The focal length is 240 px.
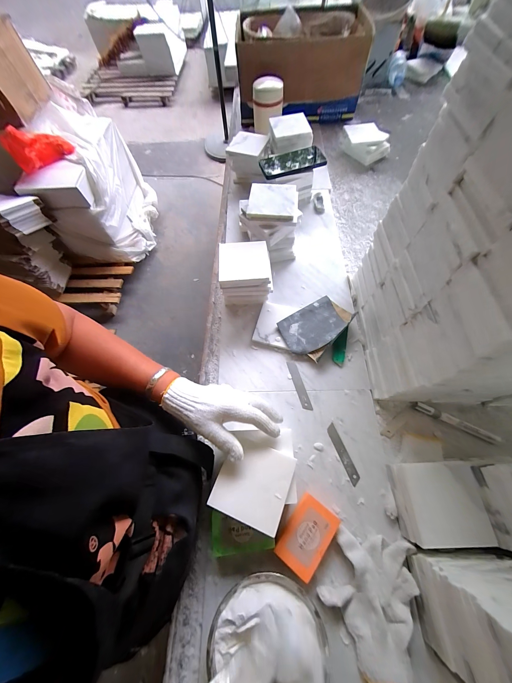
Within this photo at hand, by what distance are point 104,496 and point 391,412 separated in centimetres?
47.8

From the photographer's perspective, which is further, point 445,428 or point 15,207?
point 15,207

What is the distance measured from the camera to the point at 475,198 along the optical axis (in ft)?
0.862

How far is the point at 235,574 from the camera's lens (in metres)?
0.367

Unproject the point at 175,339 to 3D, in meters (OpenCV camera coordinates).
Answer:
(-0.506, -0.012, 1.530)

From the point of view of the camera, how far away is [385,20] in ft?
2.811

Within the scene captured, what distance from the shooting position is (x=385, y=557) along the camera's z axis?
0.354 m

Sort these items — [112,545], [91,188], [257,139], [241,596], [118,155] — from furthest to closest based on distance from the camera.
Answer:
[118,155]
[91,188]
[257,139]
[241,596]
[112,545]

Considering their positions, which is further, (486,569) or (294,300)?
(294,300)

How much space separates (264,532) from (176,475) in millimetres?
140

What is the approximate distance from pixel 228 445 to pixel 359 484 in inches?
9.73

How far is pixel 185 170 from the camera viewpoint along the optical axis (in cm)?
203.7

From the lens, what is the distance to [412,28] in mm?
1067

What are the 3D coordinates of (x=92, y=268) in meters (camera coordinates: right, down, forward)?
(-1.044, -0.463, 1.541)

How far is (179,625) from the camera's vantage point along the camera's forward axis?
356 mm

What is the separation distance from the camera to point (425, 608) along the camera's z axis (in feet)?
1.066

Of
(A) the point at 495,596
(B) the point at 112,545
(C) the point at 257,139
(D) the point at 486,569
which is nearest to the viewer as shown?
(B) the point at 112,545

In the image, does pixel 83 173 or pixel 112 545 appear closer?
pixel 112 545

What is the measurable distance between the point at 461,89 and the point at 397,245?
0.176 m

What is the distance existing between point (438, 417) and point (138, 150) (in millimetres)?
2740

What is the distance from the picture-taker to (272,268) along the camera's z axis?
2.014 ft

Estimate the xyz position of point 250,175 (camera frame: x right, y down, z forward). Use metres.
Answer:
(-0.017, -0.517, 0.754)

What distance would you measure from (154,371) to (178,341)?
1.214 meters
